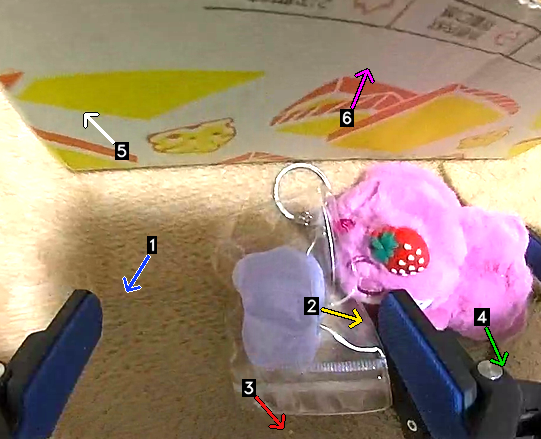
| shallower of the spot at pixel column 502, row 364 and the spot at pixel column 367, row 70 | The spot at pixel column 367, row 70. |
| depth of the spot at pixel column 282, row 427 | 13.0cm. |
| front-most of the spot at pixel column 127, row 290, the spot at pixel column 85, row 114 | The spot at pixel column 85, row 114. |
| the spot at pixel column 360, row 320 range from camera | 12.1cm. |
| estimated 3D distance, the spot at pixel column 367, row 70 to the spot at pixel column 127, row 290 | 10.6cm. |
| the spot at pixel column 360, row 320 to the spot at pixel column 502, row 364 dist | 12.0cm. |
